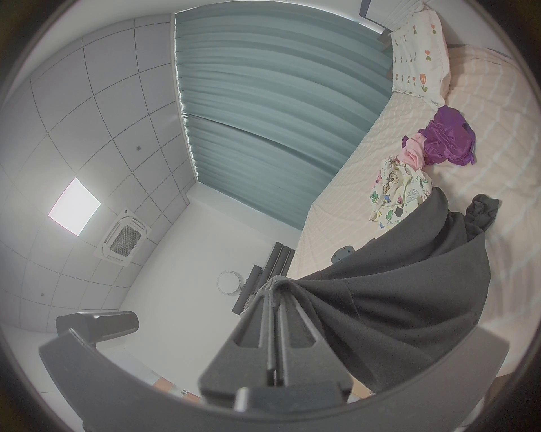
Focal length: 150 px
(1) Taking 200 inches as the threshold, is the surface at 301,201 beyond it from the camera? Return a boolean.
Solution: False
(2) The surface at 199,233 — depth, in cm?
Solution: Around 318.5 centimeters.
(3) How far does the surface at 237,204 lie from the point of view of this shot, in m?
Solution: Around 3.323 meters.
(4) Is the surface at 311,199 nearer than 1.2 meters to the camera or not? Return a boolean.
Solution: False
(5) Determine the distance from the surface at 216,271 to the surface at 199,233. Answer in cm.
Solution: Around 98.0 centimeters.
